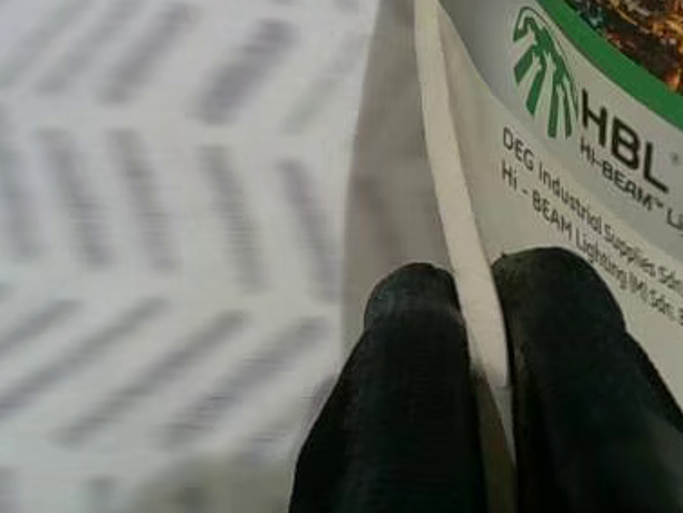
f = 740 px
<question>In terms of depth, which comes first from the camera: the spot at pixel (644, 298) or the spot at pixel (240, 118)?</question>
<answer>spot at pixel (644, 298)</answer>
<question>From the camera, how far is the spot at pixel (658, 111)? [centimetres] Just the number.</question>
<answer>13.8</answer>
<question>nearer the camera? the spot at pixel (437, 396) or the spot at pixel (595, 80)</question>
<answer>spot at pixel (437, 396)</answer>
<question>Range to the spot at pixel (294, 78)? [centimetres] Just the number.</question>
<answer>16.2</answer>
<question>Give the depth of the spot at pixel (290, 339) relative to the camera. [centimetres] Just the number.</question>
<answer>15.1</answer>
<question>Estimate the true distance between the spot at pixel (294, 78) and the spot at pixel (437, 396). [centimetres] Just the number.</question>
<answer>11.1</answer>
